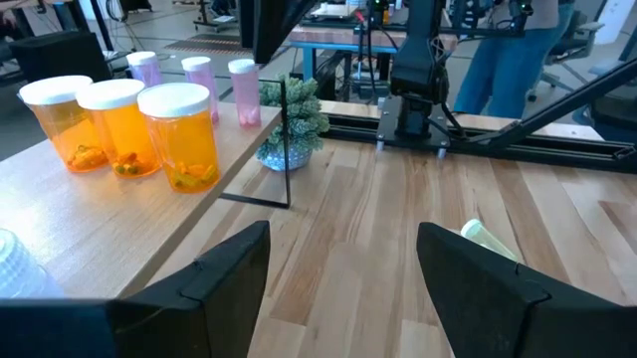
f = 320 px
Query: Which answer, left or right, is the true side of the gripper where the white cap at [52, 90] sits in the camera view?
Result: Left
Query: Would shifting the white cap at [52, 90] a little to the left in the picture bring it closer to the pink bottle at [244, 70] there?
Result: No
